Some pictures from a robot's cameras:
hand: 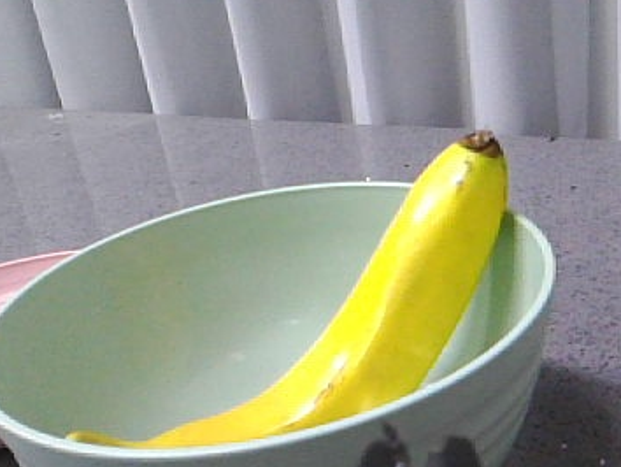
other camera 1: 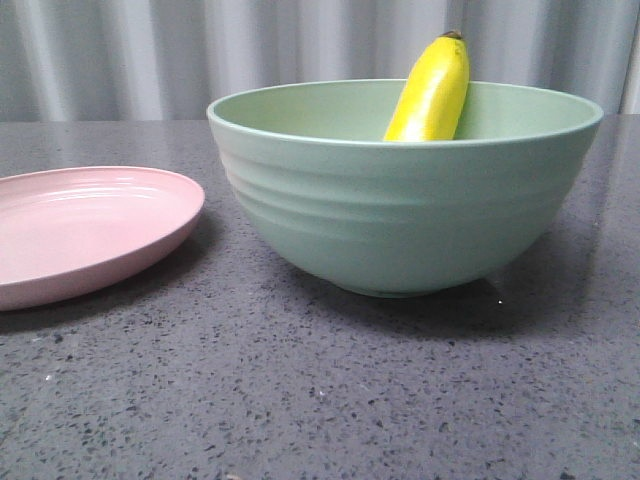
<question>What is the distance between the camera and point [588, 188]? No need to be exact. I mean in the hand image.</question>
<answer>Along the camera's viewing axis, point [588, 188] is 0.59 m out.</answer>
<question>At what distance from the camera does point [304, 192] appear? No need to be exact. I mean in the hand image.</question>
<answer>The range from the camera to point [304, 192] is 0.39 m.</answer>
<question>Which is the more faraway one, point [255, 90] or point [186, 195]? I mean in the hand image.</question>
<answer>Measured from the camera, the farther of point [255, 90] and point [186, 195] is point [255, 90].</answer>
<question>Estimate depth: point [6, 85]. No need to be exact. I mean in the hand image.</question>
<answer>Relative to the camera, point [6, 85] sits at a depth of 1.12 m.</answer>
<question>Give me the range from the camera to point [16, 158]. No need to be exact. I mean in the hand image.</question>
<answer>Seen from the camera, point [16, 158] lies at a depth of 0.93 m.</answer>
